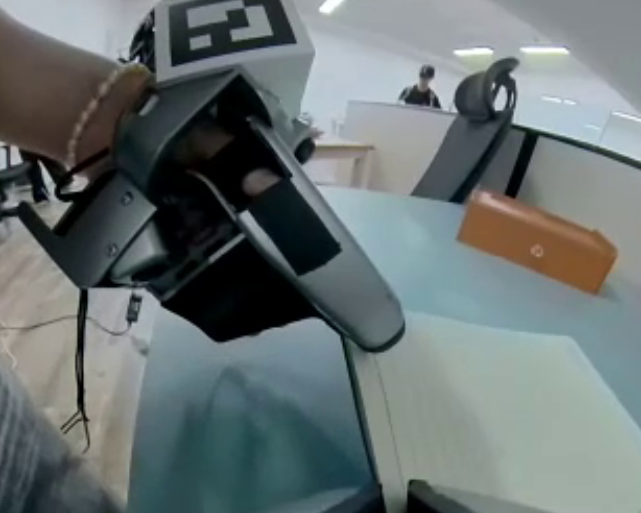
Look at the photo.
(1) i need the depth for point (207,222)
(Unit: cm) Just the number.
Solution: 15.4
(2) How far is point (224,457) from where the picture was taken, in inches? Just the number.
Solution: 5.4
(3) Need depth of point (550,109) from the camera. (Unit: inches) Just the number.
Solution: 158.6
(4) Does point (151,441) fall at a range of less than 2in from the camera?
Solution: No.
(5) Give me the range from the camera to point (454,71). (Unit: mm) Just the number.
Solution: 4721
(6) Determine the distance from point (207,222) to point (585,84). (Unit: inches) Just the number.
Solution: 227.8
